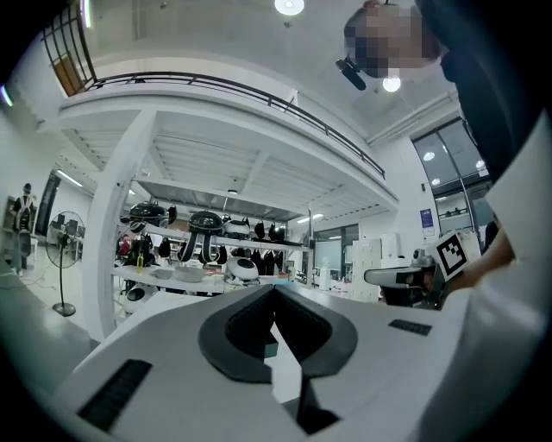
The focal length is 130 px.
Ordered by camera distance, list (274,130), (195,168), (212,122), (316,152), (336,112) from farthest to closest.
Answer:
(336,112) > (195,168) > (316,152) > (274,130) > (212,122)

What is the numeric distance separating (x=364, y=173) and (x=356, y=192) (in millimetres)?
419

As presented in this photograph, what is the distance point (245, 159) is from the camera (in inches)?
82.00

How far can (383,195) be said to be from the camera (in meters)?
2.372

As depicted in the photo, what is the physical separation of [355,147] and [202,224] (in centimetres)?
344.0

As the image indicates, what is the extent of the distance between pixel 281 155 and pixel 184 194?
1310mm

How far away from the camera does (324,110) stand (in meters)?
2.715

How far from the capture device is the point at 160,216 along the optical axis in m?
1.025

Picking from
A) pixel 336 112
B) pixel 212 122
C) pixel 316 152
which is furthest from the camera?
pixel 336 112

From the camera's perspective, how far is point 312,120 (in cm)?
213.6

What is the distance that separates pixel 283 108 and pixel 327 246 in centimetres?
500.2

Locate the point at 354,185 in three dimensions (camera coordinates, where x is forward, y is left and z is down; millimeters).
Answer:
(2130, -1496, -665)

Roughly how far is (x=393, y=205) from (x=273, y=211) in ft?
10.945

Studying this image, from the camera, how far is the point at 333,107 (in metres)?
2.571

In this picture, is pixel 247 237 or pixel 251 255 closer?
pixel 247 237

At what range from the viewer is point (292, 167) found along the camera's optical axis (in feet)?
7.300

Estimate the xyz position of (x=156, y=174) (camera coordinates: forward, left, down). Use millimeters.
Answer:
(2168, 2525, -1006)

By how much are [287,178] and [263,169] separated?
0.541 m

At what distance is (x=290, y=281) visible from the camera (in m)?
1.288

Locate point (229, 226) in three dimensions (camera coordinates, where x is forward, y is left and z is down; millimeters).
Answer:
(1205, 412, 53)

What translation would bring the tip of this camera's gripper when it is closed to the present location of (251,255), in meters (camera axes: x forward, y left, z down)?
(1.610, 0.302, 0.409)

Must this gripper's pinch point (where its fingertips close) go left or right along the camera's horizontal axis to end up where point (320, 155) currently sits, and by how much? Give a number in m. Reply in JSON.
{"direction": "right", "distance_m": 0.646}

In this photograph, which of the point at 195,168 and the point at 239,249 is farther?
the point at 195,168

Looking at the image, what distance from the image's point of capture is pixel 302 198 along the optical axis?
11.462 feet

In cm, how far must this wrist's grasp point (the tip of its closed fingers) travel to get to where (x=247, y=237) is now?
117.1

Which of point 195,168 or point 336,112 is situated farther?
point 336,112

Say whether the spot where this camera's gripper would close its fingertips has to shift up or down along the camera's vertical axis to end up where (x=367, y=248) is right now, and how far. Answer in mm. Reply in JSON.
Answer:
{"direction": "down", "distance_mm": 707}
